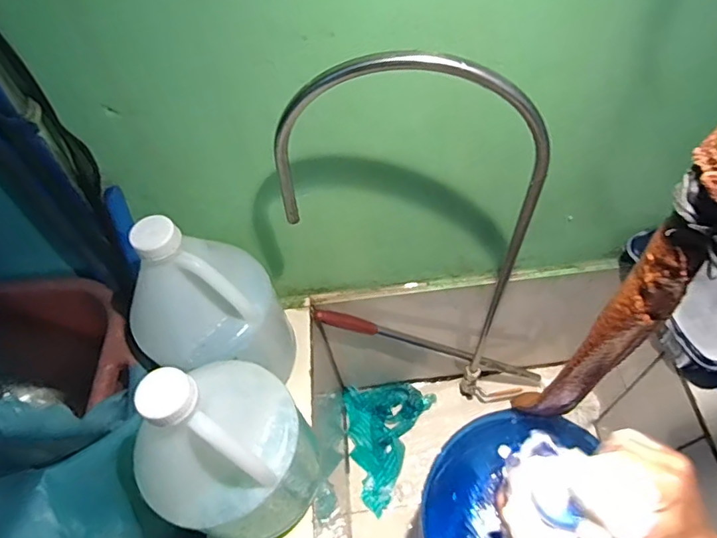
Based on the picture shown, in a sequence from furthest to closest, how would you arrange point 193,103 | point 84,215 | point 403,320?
point 403,320 > point 84,215 > point 193,103

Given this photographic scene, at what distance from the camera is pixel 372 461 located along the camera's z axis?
3.156 ft

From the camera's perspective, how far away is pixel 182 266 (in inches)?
19.08

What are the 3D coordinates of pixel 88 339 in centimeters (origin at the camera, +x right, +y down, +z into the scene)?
(-37.1, 9.7, 72.5)

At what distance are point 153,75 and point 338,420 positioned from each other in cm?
75.6

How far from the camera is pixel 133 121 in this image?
19.20 inches

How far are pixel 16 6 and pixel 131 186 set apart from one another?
0.189 m

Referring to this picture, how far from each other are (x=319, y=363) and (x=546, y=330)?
0.507 metres

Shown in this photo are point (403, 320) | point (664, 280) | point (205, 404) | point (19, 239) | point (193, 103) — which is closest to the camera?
point (664, 280)

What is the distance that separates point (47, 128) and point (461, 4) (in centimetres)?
37.7

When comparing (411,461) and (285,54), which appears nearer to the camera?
(285,54)

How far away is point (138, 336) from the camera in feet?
1.775

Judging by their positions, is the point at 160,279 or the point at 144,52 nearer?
the point at 144,52

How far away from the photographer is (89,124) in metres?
0.479

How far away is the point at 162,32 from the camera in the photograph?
0.422 meters

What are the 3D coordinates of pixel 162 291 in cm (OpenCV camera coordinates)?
(-18.6, 2.2, 49.8)

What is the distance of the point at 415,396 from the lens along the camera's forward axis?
1019mm

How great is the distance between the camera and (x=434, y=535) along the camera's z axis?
59.3 centimetres

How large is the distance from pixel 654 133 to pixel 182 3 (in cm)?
52.0

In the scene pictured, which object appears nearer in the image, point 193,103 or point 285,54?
point 285,54

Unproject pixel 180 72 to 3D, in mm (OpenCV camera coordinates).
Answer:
(-155, -172, 455)

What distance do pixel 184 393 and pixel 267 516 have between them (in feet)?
0.808

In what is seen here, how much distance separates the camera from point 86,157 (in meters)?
0.501
